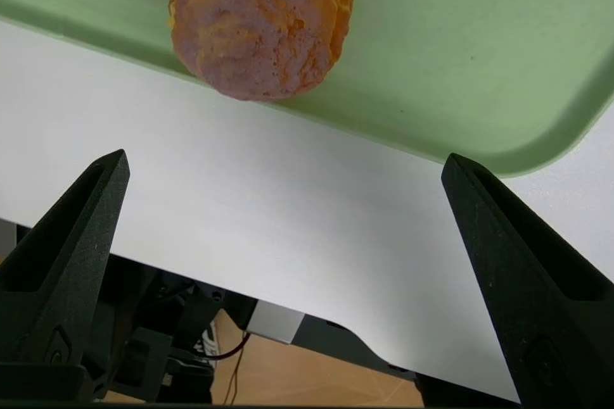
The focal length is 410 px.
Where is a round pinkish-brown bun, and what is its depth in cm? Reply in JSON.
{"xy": [262, 26], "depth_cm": 14.2}
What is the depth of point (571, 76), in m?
0.192
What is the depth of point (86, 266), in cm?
9.7
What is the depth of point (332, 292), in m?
0.276
